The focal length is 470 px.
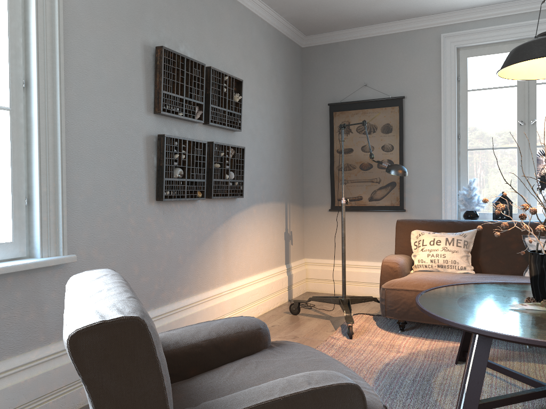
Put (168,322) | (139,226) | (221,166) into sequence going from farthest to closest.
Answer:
(221,166) → (168,322) → (139,226)

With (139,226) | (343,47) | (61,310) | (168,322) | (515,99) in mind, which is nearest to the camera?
(61,310)

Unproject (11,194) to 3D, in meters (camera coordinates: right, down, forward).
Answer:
(-1.18, -0.03, 2.13)

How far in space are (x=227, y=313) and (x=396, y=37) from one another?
3138 millimetres

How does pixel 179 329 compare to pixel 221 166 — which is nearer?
pixel 179 329

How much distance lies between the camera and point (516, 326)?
6.60 ft

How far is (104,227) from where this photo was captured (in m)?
2.58

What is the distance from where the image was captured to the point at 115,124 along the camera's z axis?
2.65m

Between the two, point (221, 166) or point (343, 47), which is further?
point (343, 47)

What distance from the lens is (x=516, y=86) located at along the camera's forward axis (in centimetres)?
428

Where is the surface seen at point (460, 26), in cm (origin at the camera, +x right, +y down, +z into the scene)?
(176, -165, 444)

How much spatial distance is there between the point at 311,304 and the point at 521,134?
97.4 inches

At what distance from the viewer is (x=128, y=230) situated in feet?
8.98

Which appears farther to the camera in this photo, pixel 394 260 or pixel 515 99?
pixel 515 99

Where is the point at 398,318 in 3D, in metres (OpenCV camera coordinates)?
(0.91, 0.85, 3.44)

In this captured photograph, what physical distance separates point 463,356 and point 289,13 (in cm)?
324

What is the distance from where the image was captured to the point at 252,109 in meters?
4.11

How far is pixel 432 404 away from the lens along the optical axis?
7.64ft

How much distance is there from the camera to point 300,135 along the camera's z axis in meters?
5.10

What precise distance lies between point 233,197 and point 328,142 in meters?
1.70

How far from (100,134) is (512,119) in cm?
359

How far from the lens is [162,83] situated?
2919mm

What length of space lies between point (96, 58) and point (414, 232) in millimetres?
2782
